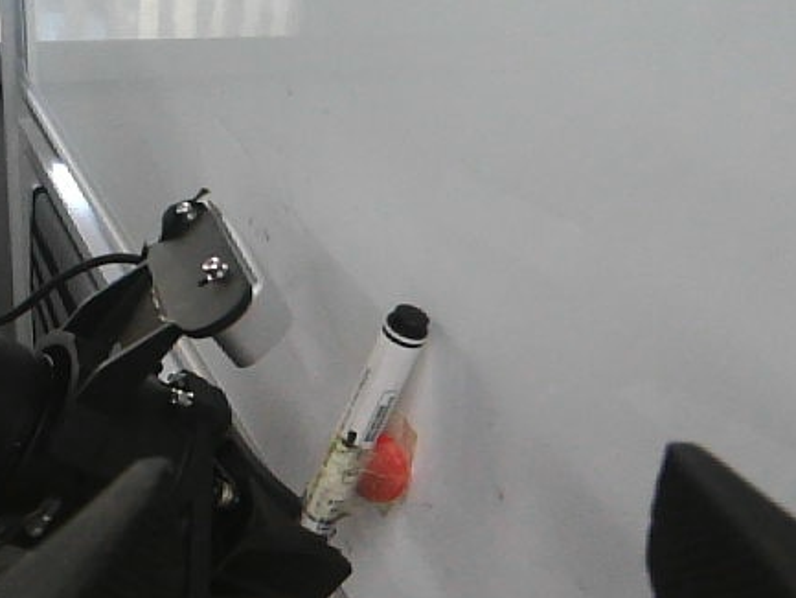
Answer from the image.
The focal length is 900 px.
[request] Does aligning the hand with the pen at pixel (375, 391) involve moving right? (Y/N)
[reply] N
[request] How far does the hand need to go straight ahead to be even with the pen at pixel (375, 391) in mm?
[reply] ~191 mm
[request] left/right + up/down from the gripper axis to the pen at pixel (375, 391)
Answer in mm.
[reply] left 15 mm, down 84 mm
